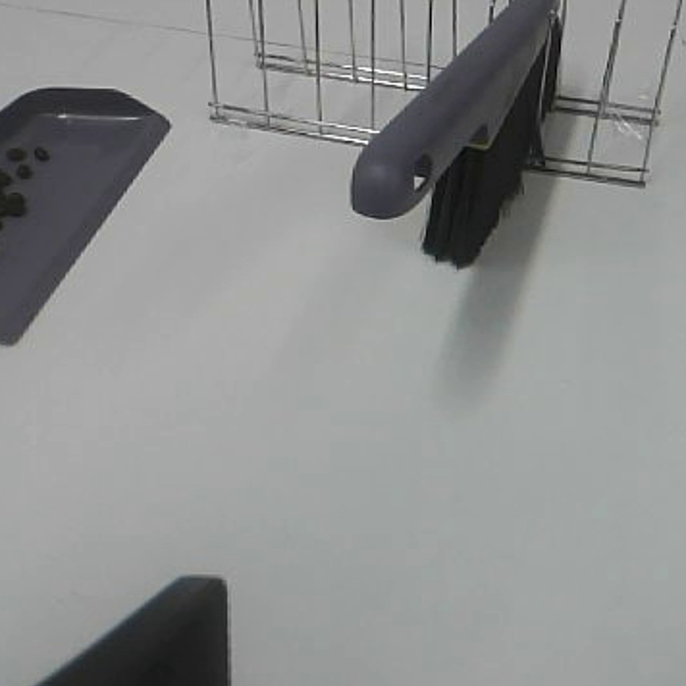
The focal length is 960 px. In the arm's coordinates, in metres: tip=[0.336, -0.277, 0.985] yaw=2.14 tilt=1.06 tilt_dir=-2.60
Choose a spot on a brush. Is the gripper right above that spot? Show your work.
Brush: pixel (465, 118)
Where the gripper would land: below the picture
Gap right in the picture ≈ 0.005 m
Gap up in the picture ≈ 0.334 m
Picture right, in the arm's axes = (cos(yaw), sin(yaw)) = (cos(2.14), sin(2.14)) = (-0.539, 0.842)
Picture up, in the arm's axes = (-sin(yaw), cos(yaw)) = (-0.842, -0.539)
Move = gap right × picture right + gap up × picture up = 0.005 × (-0.539, 0.842) + 0.334 × (-0.842, -0.539) = (-0.284, -0.176) m
New position = tip + move = (0.336, -0.277) + (-0.284, -0.176) = (0.052, -0.453) m
Distance to move = √((-0.284)² + (-0.176)²) = 0.334 m
Lined up (within 0.02 m)? 0.334 ≥ 0.02, so no
